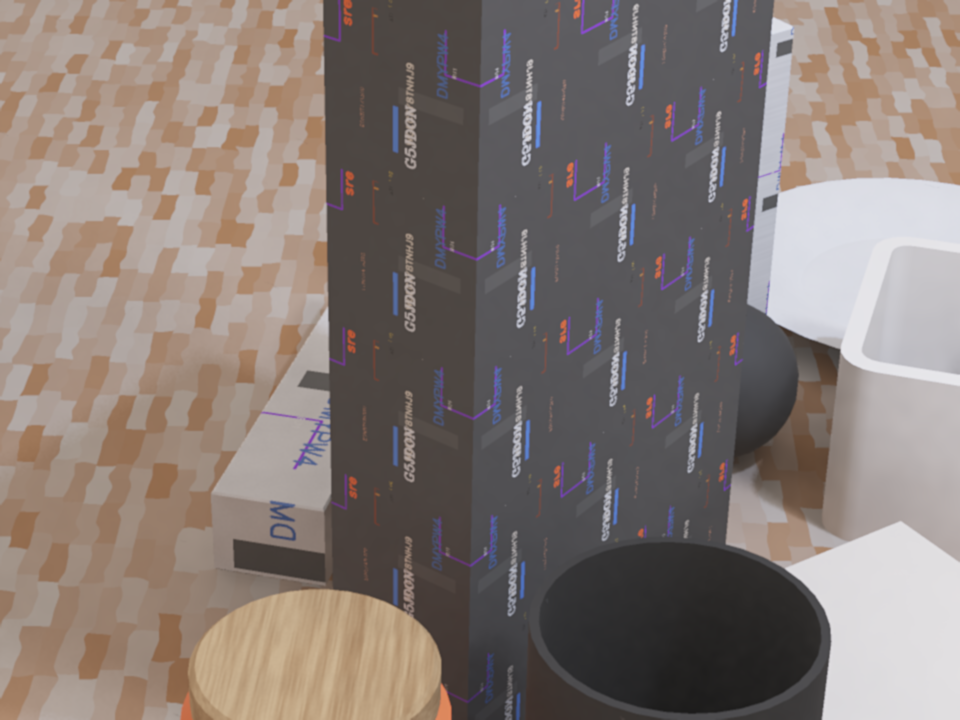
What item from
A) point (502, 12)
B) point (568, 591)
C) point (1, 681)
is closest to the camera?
point (502, 12)

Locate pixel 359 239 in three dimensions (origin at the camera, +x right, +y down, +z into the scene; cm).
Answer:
(-3.7, -3.7, 70.5)

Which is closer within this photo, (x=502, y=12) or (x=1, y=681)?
(x=502, y=12)

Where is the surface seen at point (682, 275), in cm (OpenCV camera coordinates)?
(6.9, -2.9, 78.8)

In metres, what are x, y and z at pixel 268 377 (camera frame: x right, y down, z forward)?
(-0.093, 0.008, 1.014)

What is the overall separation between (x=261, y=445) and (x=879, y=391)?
240 millimetres

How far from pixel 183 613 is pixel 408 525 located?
0.155 m

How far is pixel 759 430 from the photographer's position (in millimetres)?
934

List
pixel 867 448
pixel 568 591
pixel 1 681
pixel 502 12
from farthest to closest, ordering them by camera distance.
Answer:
pixel 867 448, pixel 1 681, pixel 568 591, pixel 502 12

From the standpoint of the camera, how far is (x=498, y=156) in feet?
2.196

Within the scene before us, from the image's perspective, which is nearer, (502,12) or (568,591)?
(502,12)

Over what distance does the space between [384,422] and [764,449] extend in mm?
283

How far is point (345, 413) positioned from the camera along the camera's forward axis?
742mm

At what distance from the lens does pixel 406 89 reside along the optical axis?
668 millimetres

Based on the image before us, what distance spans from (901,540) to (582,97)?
25.1 centimetres

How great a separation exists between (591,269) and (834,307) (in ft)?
1.176

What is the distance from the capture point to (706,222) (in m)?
0.790

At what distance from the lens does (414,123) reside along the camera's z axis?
26.42 inches

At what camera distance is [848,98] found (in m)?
1.285

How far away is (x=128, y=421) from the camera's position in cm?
98.1

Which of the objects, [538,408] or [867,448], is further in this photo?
[867,448]

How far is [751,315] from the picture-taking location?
3.078ft

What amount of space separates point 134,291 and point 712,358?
1.155 feet
